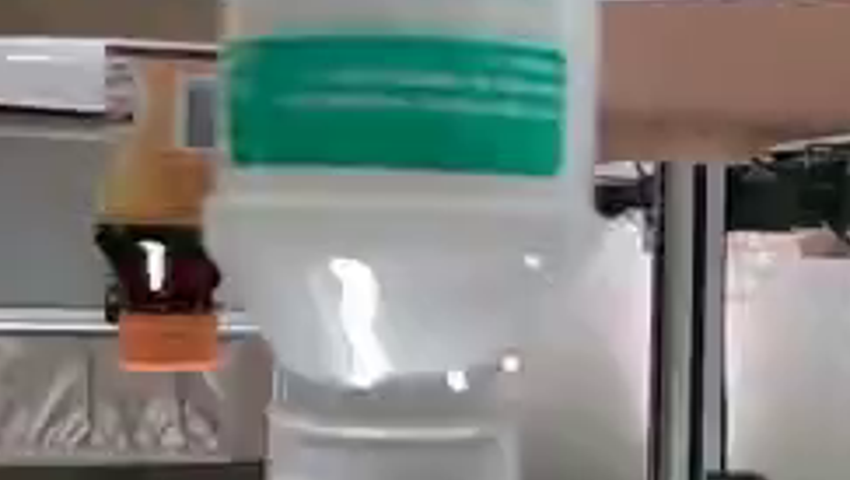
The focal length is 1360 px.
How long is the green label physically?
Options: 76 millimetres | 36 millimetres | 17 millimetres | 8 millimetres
36 millimetres
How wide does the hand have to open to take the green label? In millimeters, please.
13 millimetres
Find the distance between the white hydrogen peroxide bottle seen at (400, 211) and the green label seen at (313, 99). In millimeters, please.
15 millimetres
